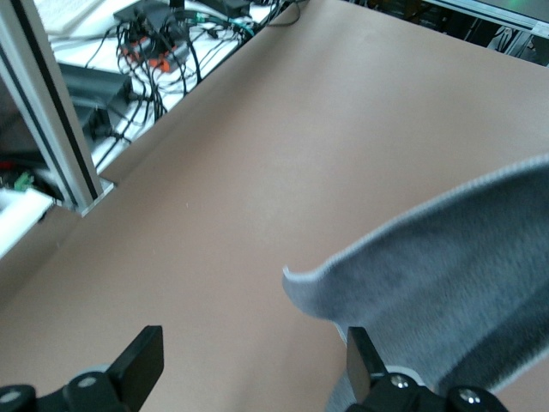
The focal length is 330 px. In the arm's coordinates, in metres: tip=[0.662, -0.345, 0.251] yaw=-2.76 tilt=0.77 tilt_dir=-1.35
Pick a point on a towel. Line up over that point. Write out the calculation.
Towel: pixel (444, 285)
Spot straight below the gripper: (235, 408)
Offset right in the picture ≈ 0.109 m
Offset up in the picture ≈ 0.031 m
Picture right, in the arm's axes = (cos(yaw), sin(yaw)) = (cos(-2.76), sin(-2.76)) = (-0.928, -0.372)
Picture up, in the arm's axes = (-sin(yaw), cos(yaw)) = (0.372, -0.928)
Move = offset right · picture right + offset up · picture up = 0.109 · (-0.928, -0.372) + 0.031 · (0.372, -0.928) = (-0.090, -0.069) m
Goal = tip + move = (0.662, -0.345) + (-0.090, -0.069) = (0.572, -0.414) m
Distance to move = √((-0.090)² + (-0.069)²) = 0.113 m
Lined up already (within 0.02 m)? 0.113 ≥ 0.02, so no
